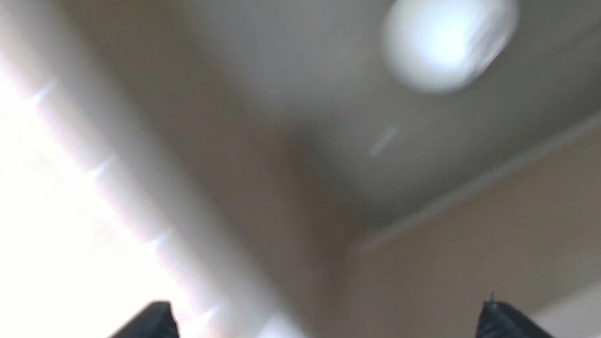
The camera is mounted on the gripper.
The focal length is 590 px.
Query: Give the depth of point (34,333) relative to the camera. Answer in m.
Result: I'd estimate 0.262 meters.
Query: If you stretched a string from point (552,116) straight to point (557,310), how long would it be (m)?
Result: I get 0.100 meters.
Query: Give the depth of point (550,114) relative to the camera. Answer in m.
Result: Maybe 0.223 meters.
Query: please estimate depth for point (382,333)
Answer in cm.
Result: Close to 16.9 centimeters.
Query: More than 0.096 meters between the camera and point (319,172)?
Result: yes
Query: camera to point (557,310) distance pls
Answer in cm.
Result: Depth: 14.5 centimeters.
